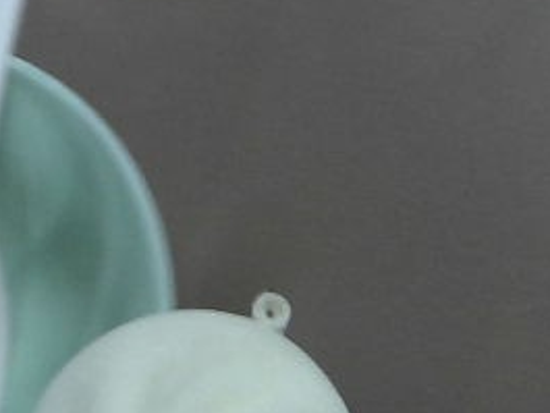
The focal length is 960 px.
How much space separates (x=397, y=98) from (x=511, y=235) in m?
0.047

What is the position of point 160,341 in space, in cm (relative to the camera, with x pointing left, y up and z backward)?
(1.9, -2.3, -16.4)

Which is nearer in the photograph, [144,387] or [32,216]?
[144,387]

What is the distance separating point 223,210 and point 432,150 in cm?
6.0

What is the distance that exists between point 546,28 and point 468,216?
58 millimetres

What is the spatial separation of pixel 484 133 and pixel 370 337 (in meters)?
0.064

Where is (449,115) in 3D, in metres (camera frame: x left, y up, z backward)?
(-0.048, 0.026, -0.275)

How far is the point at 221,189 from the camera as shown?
0.273 m

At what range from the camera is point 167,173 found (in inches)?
10.82

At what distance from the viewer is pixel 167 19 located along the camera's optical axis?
283 mm

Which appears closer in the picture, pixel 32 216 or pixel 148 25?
pixel 32 216

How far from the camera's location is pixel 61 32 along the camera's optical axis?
0.928 feet

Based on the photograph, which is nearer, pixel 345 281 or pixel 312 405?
pixel 312 405

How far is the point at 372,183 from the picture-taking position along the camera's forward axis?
10.73 inches

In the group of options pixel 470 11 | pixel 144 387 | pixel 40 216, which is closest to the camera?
pixel 144 387

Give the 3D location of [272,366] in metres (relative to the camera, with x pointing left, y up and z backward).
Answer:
(0.001, -0.027, -0.165)

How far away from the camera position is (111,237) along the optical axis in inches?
9.50

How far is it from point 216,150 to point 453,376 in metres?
0.087

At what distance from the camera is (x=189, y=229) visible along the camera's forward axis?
0.894ft

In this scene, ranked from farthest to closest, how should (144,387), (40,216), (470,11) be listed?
(470,11), (40,216), (144,387)

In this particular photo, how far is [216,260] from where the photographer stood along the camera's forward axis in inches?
10.64

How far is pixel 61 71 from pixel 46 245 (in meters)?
0.055

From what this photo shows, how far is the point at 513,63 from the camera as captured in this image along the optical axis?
277mm
